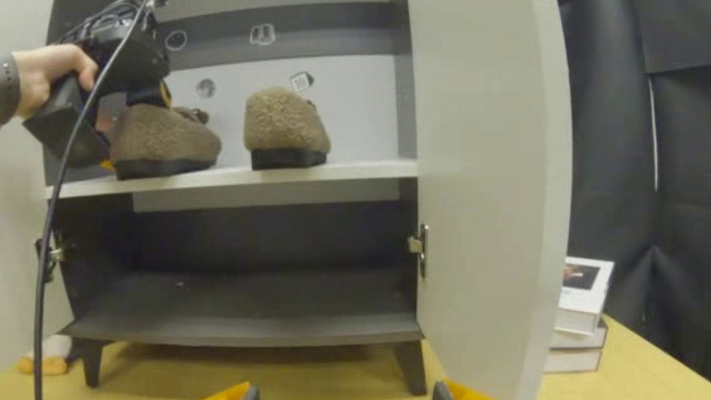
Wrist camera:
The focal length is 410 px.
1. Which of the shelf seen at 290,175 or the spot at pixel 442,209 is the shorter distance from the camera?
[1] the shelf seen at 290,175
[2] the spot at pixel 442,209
2
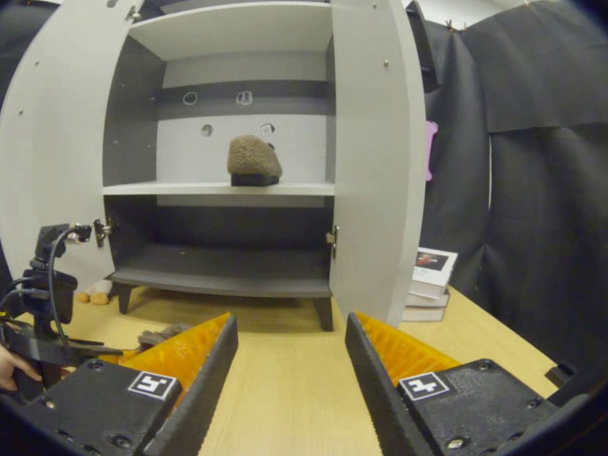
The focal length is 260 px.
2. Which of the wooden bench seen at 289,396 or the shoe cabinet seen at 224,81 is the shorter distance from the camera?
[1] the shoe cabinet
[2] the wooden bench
2
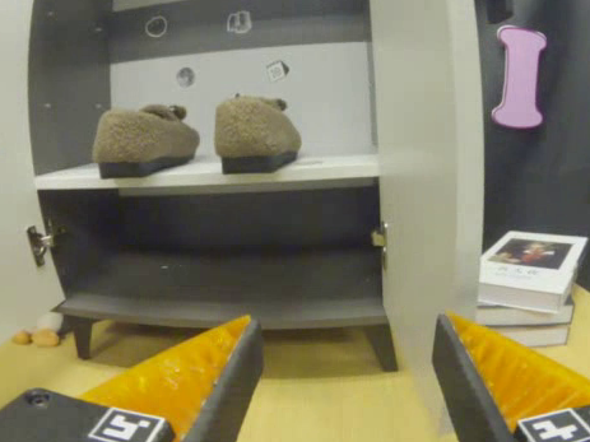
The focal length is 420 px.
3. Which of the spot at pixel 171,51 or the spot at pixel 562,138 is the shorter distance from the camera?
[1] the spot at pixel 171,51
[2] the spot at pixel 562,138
1
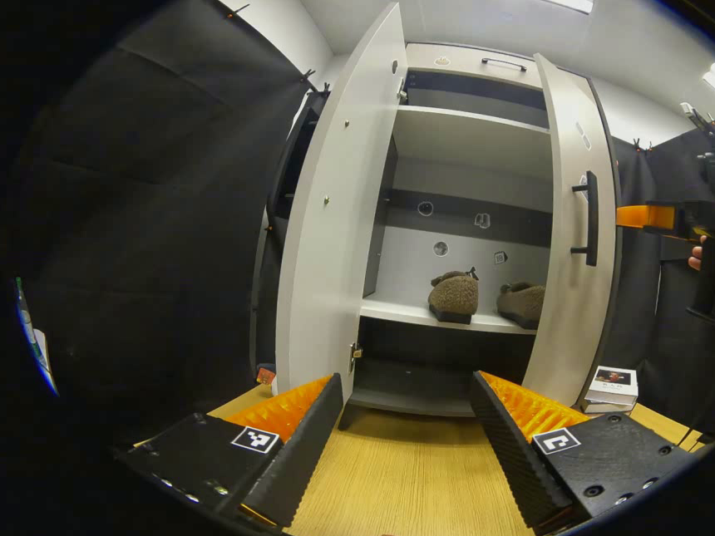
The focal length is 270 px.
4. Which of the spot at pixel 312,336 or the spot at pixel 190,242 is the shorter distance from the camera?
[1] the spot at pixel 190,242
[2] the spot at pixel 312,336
2
